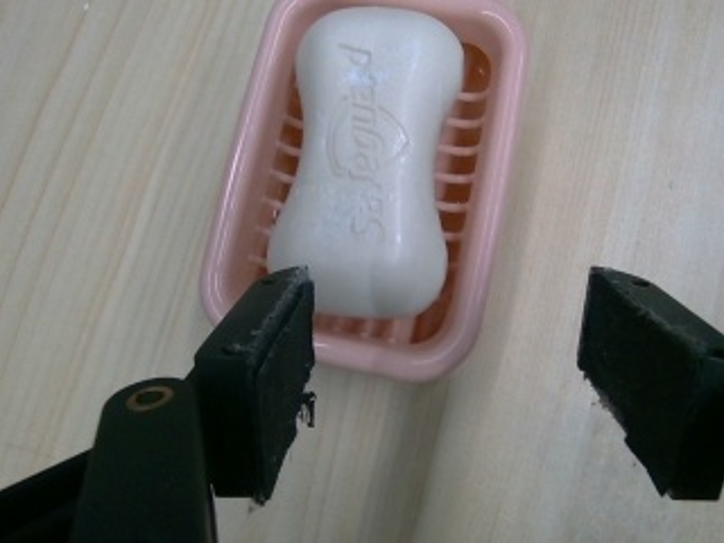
What depth would a depth sensor at the camera report for the spot at (100, 220)?
198 millimeters
Please report the distance between the lens and the spot at (421, 519).
162 millimeters
Figure out the depth difference between the spot at (216, 59) and the closer spot at (329, 227)
72 millimeters
If you measured straight from the spot at (279, 317) to the spot at (421, 519) with a ruler, what would you get?
114 millimeters
From the camera, how far is the spot at (279, 317)?
83 millimeters
